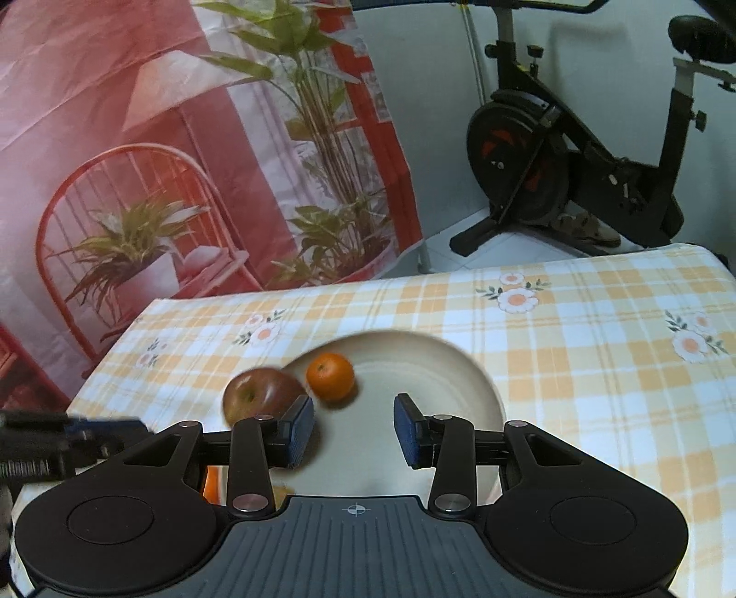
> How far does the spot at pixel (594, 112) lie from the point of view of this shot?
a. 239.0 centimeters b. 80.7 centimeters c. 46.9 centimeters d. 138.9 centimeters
b
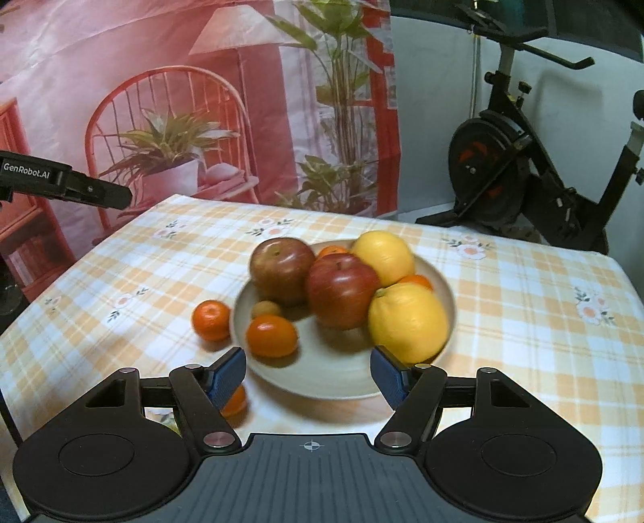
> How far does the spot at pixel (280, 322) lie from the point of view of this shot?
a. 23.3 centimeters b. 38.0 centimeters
a
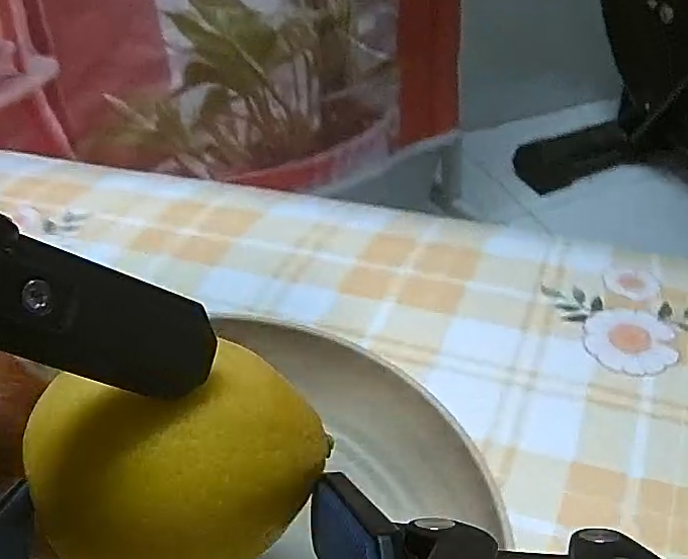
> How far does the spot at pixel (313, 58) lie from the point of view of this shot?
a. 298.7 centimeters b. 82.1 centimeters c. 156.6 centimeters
b
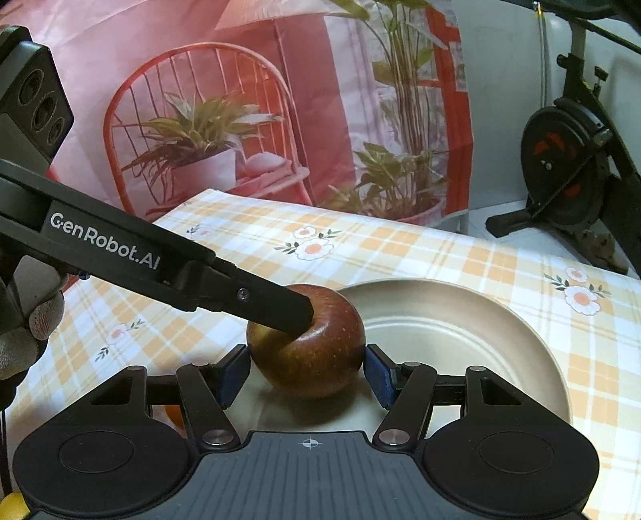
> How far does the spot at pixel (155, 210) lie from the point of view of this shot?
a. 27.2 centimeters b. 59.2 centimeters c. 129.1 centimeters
b
